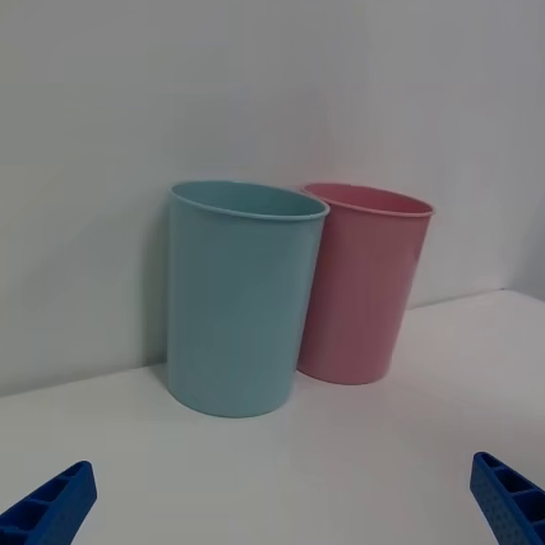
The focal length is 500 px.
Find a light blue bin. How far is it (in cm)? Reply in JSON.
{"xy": [239, 278], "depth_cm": 47.4}
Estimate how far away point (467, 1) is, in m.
0.671
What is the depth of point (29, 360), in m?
0.527
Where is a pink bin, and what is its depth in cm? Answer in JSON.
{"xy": [369, 253], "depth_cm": 56.2}
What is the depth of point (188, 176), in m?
0.544
